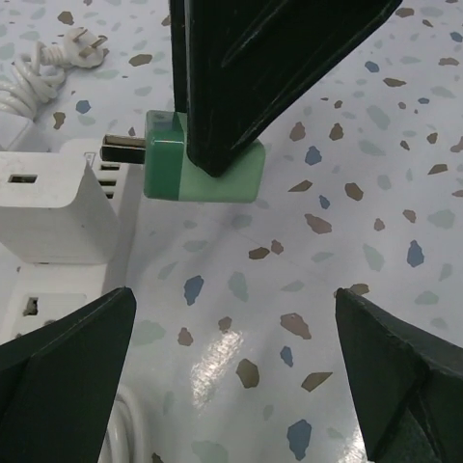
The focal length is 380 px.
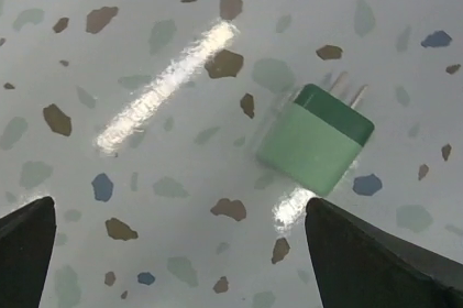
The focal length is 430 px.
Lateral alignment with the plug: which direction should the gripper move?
right
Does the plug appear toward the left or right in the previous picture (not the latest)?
left
